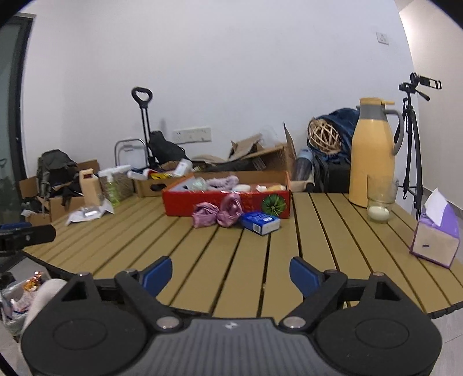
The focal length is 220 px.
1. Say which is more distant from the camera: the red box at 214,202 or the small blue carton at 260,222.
The red box.
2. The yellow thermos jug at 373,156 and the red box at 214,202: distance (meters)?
Approx. 0.429 m.
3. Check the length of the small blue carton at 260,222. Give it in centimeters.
Approx. 8.4 cm.
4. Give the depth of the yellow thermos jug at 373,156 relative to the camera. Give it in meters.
Approx. 0.459 m.
